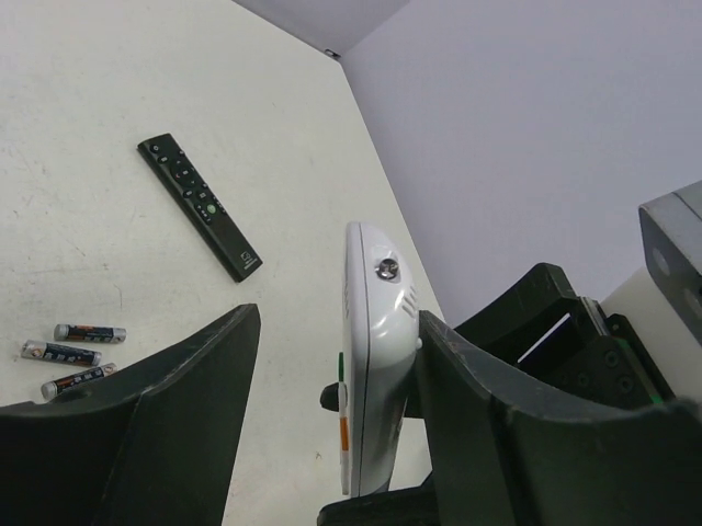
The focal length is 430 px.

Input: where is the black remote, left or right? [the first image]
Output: left
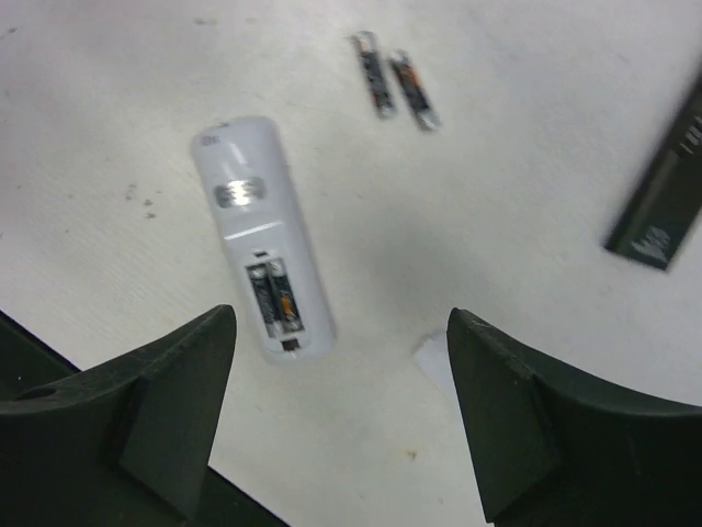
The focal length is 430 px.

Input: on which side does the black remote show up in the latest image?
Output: right
